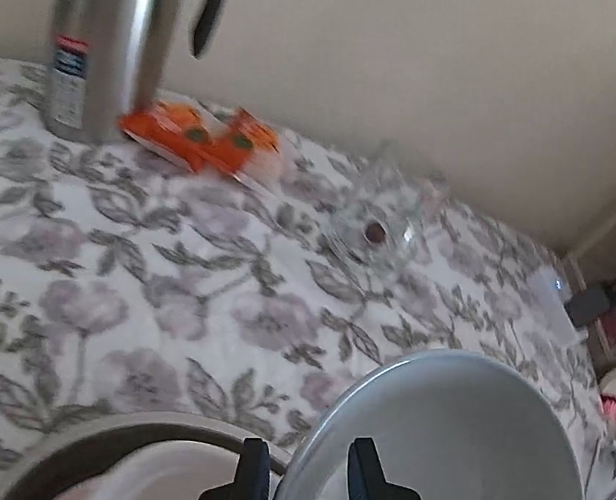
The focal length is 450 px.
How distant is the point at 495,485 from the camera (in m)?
0.133

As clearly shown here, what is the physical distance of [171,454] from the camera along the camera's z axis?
0.153 metres

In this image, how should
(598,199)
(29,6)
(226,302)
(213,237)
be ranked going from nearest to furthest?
(226,302), (213,237), (29,6), (598,199)

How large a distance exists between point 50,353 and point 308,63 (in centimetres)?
42.9

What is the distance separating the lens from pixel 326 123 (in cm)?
58.0

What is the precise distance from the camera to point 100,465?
191mm

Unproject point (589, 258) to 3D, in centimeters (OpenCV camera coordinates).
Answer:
(50.2, -0.7, 69.1)

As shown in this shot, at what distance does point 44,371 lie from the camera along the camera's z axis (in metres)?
0.263

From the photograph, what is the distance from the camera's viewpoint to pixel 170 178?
422 mm

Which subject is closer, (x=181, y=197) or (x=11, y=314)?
(x=11, y=314)

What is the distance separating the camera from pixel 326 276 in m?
0.413

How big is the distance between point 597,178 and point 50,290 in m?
0.742

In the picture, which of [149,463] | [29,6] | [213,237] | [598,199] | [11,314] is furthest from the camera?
[598,199]

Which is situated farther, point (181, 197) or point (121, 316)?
point (181, 197)

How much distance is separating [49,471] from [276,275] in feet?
0.847

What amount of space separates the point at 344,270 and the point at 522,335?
249 mm

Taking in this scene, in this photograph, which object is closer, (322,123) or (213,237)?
(213,237)

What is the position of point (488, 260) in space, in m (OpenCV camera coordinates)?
(0.240, 0.007, 0.565)

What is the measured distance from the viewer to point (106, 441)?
199 mm

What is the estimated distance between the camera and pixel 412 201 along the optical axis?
383 millimetres

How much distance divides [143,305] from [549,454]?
0.294m

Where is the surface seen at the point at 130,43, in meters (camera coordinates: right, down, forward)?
(-0.158, -0.196, 0.358)

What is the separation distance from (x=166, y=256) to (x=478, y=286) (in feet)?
1.191
